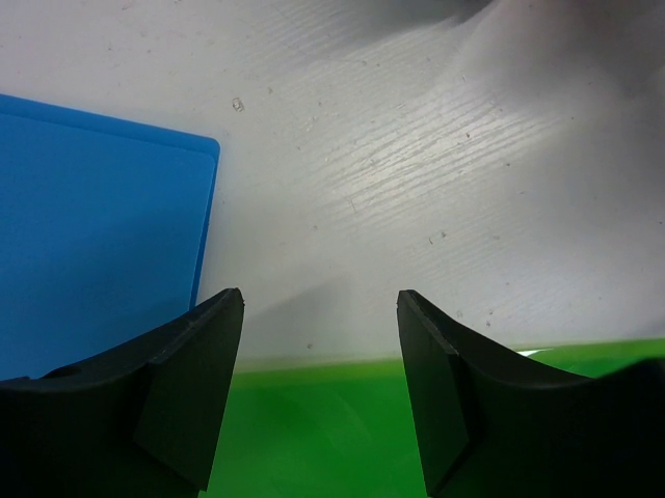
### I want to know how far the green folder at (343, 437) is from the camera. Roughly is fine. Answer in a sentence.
It's 22 centimeters away.

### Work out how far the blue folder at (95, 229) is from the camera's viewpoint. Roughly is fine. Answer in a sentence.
The depth is 19 centimeters.

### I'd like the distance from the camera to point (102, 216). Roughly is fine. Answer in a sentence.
It's about 19 centimeters away.

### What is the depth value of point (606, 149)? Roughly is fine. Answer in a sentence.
I'd say 22 centimeters.

